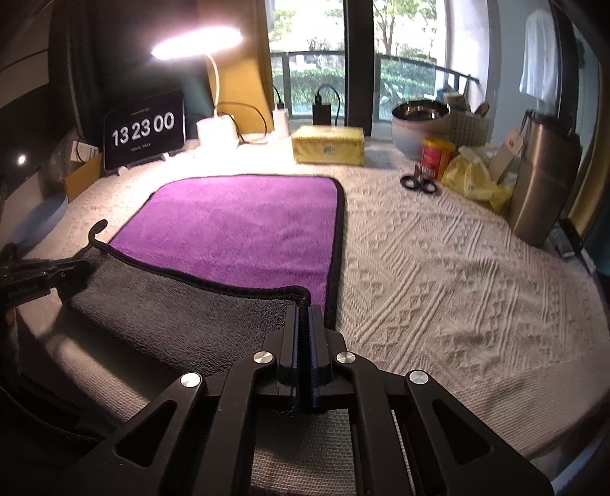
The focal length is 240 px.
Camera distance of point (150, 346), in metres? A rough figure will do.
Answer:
0.13m
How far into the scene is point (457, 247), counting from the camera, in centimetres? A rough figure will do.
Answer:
21cm
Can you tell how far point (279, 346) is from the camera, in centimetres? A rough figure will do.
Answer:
9cm
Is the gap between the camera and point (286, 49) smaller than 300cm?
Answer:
Yes
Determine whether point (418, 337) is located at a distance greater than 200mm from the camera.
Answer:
No
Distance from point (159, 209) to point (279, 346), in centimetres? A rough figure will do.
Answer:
30cm
